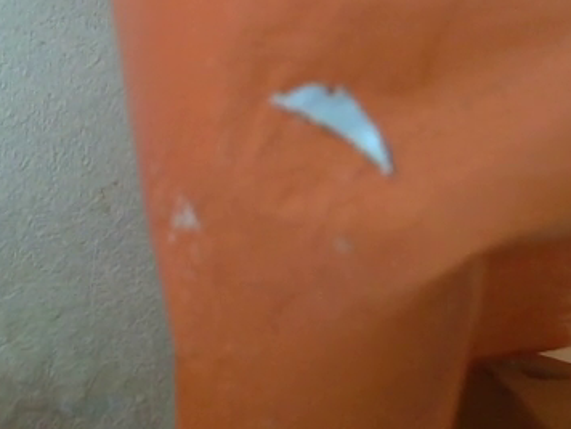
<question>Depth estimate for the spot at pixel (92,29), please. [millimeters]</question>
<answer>I'd estimate 111 mm.</answer>
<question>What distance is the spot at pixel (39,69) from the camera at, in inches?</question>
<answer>The camera is 4.3 in from the spot at pixel (39,69).</answer>
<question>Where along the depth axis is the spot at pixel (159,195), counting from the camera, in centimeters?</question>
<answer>I'd estimate 10.2 cm.</answer>
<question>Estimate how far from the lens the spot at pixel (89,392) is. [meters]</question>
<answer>It's roughly 0.099 m from the lens.</answer>
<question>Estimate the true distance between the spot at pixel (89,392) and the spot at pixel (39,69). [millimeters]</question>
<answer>Around 57 mm, point to point.</answer>
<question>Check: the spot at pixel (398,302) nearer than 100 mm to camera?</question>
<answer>Yes.</answer>
